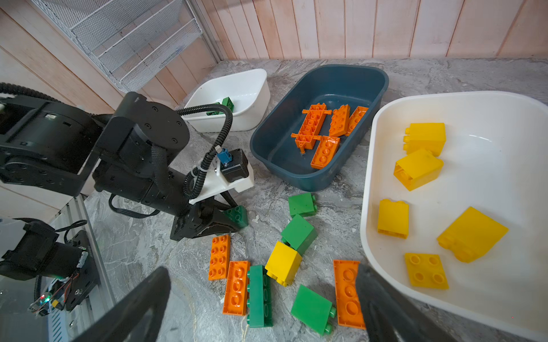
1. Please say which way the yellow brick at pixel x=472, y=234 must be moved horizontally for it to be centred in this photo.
left
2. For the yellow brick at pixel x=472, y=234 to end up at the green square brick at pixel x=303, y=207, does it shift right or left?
left
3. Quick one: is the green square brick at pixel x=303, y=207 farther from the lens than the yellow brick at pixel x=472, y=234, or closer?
farther
